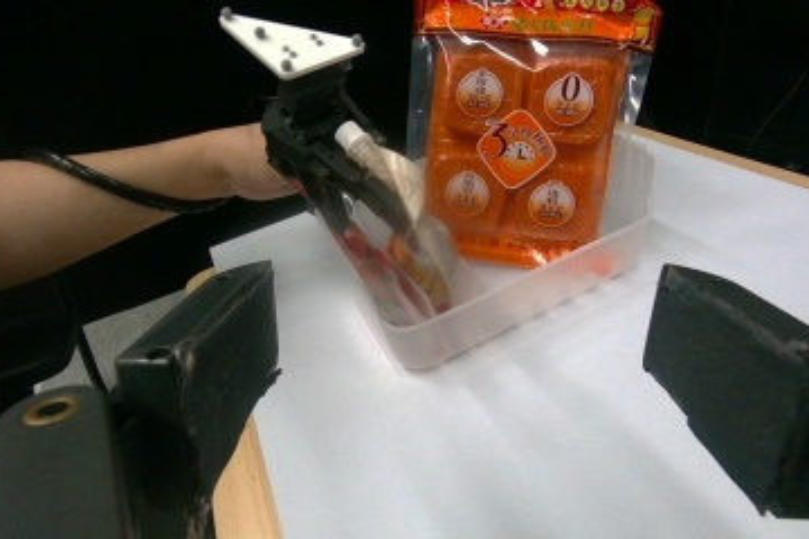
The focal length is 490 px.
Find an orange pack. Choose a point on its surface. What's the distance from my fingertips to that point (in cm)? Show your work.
Where the fingertips would meet: at (451, 297), depth ≈ 11.2 cm
Orange pack: at (531, 66), depth ≈ 37.2 cm
Forward = object depth − fingertip depth = 37.2 − 11.2 = 26.0 cm
Right of the fingertips ≈ 8.2 cm
Down from the fingertips ≈ -16.1 cm
Total distance = √(forward² + right² + down²) = √(26.0² + 8.2² + (-16.1)²) = 31.7 cm
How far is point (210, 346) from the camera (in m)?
0.068
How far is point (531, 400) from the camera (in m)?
0.310
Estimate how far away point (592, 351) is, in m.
0.332
